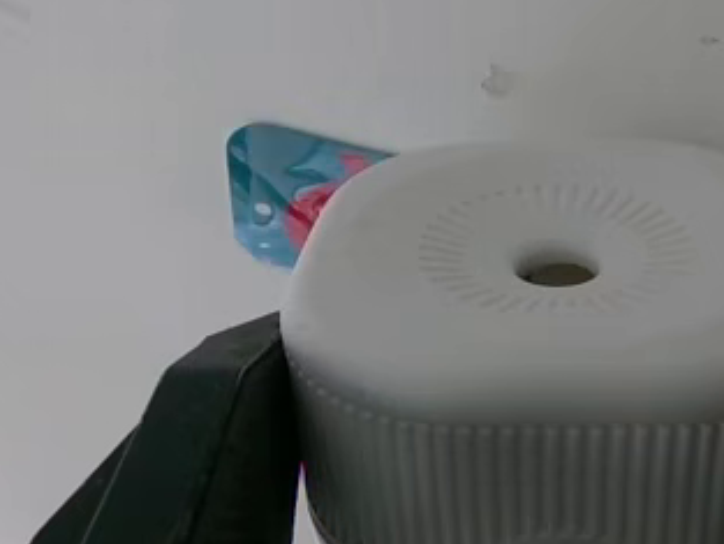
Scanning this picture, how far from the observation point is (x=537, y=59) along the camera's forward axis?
244mm

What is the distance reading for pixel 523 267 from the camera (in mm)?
94

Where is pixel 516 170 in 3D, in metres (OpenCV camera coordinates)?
(0.019, -0.012, 0.108)

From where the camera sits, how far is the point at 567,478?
0.074 m

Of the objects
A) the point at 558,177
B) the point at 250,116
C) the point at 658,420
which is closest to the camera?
the point at 658,420

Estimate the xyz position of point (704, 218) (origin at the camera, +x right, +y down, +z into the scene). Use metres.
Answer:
(0.037, -0.006, 0.093)

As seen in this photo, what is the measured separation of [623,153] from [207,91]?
0.685 ft

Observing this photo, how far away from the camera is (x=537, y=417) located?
73 millimetres

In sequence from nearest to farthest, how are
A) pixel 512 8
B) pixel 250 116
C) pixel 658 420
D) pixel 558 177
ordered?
pixel 658 420 < pixel 558 177 < pixel 512 8 < pixel 250 116

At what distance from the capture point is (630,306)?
3.14 inches

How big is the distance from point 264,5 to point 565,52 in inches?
3.46

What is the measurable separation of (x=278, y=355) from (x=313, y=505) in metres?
0.016

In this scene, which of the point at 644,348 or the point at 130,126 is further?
the point at 130,126

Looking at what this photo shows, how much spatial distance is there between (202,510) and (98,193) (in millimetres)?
308

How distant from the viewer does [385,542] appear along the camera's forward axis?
8.4 centimetres

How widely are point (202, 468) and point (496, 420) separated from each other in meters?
0.023

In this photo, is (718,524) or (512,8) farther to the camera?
(512,8)

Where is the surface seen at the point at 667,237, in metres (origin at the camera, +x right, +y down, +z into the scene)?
(0.032, -0.003, 0.091)

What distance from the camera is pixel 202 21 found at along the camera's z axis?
0.273 metres

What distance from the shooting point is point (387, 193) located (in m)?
0.106

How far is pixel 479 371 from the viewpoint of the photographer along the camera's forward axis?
0.075 metres

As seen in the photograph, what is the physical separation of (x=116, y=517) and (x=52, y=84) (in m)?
0.276
